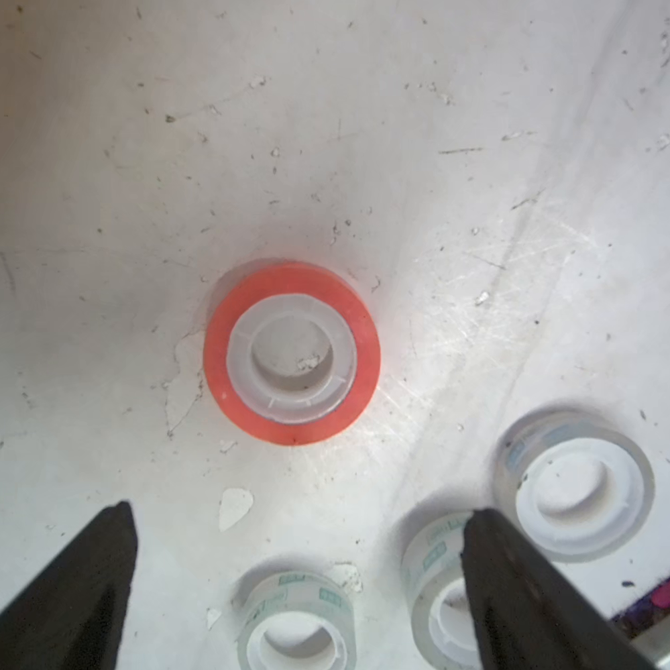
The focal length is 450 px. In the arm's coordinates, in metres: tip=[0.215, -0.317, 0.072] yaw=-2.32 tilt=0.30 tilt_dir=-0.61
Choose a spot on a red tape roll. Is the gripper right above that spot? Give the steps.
Red tape roll: at (286, 279)
Spot straight below the gripper: (311, 420)
Offset right in the image: about -0.008 m
Offset up in the image: about 0.041 m
Image right, in the arm's axes = (cos(yaw), sin(yaw)) = (cos(-2.32), sin(-2.32)) = (-0.681, -0.732)
Image up, in the arm's axes = (-sin(yaw), cos(yaw)) = (0.732, -0.681)
Move = offset right * image right + offset up * image up = -0.008 * (-0.681, -0.732) + 0.041 * (0.732, -0.681) = (0.035, -0.022) m
New position = tip + move = (0.215, -0.317) + (0.035, -0.022) = (0.250, -0.339) m
Length of the move = sqrt(0.035^2 + (-0.022)^2) = 0.041 m
Lined up (within 0.02 m)? 0.041 >= 0.02, so no
